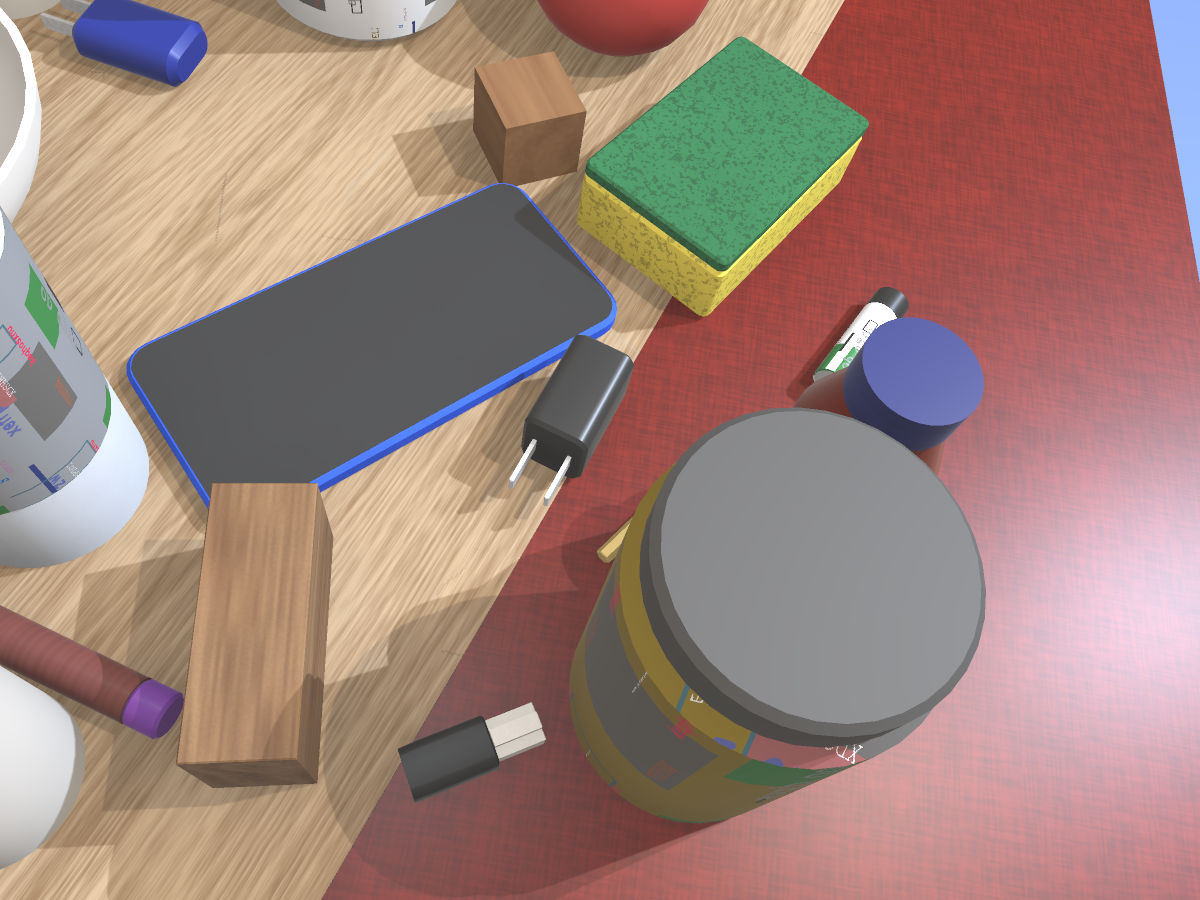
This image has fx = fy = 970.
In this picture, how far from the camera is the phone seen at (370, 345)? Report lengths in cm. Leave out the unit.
33.6
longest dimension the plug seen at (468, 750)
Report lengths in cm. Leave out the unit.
4.1
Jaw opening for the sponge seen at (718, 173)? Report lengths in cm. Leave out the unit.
7.1
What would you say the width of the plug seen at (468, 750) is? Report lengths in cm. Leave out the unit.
1.6
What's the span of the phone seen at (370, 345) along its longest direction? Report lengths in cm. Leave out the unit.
15.8
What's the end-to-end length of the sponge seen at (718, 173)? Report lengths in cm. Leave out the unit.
10.5
